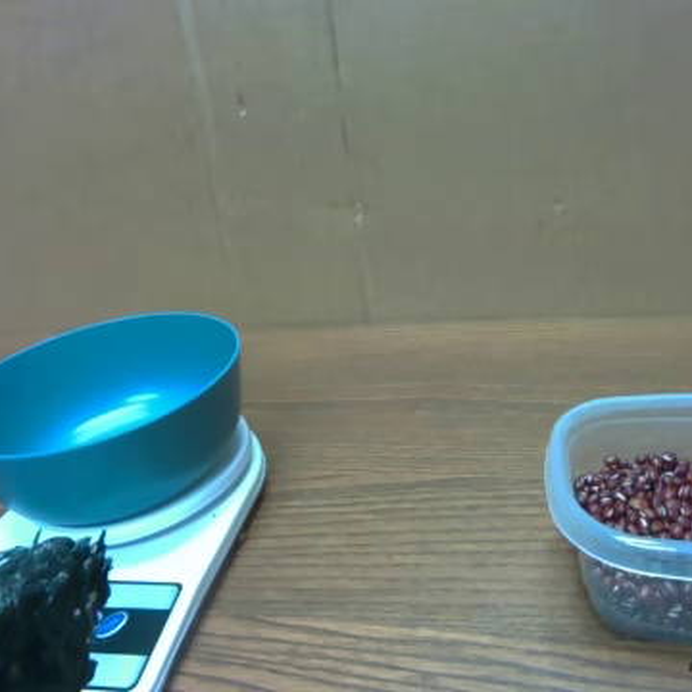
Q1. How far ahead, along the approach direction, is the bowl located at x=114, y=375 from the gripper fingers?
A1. 31.7 cm.

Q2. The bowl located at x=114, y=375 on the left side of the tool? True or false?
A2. True.

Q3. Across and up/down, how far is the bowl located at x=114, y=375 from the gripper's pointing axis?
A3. Left: 21.2 cm; down: 13.3 cm.

